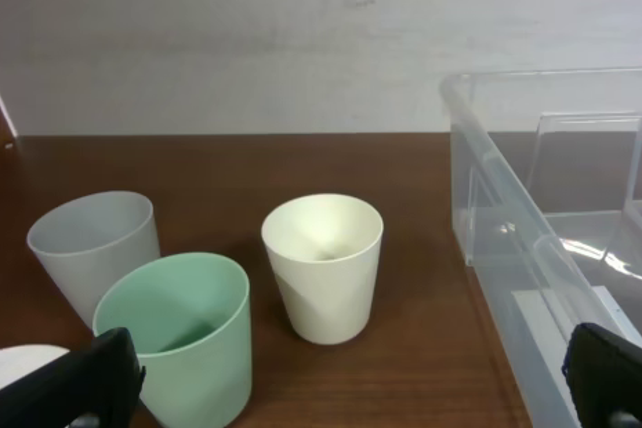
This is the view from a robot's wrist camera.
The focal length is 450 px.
If the container at pixel (624,164) were picked up and set down at the green cup, which way would it have moved across the image: left or right?
=> left
Does pushing the gripper 30 cm ahead make its fingertips overshoot the green cup? Return a boolean.
=> True
If the container at pixel (624,164) were pushed to the green cup, would it move closer to the viewer or farther from the viewer?
=> closer
For the green cup to reach the container at pixel (624,164), which vertical direction in the image does it need to move?
=> up
